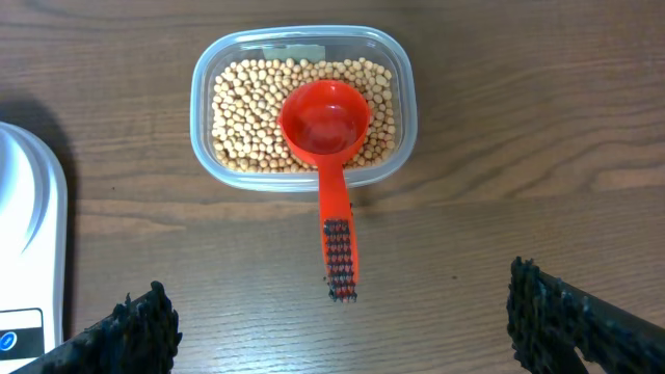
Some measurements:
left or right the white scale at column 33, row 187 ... left
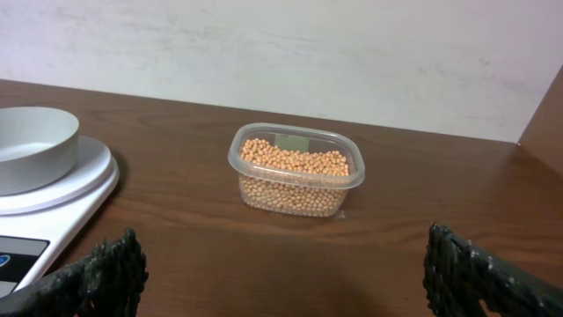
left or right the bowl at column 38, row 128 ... left
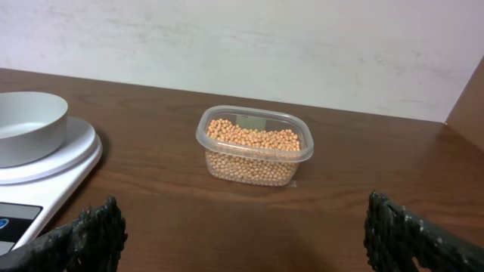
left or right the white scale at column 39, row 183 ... left
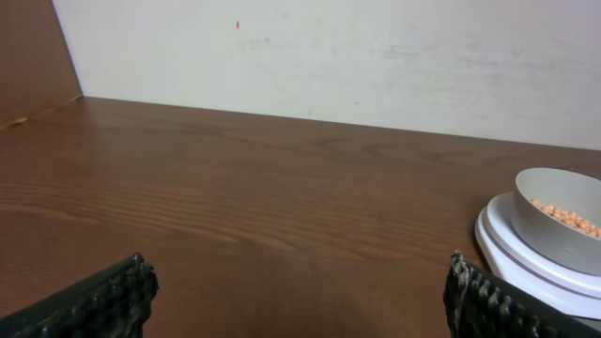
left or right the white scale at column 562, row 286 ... right
